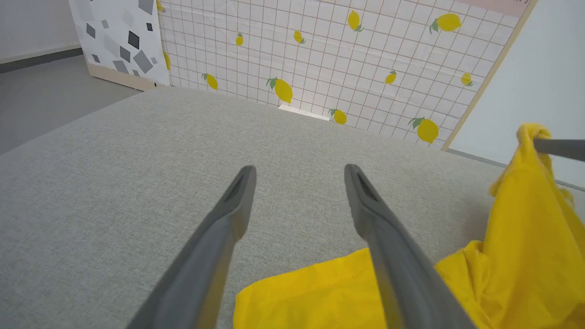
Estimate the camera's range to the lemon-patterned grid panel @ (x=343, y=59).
783 millimeters
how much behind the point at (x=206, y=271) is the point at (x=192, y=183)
167 millimeters
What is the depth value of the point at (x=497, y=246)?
175 millimeters
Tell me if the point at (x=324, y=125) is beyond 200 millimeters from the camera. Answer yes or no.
Yes
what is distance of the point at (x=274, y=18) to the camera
771 millimeters
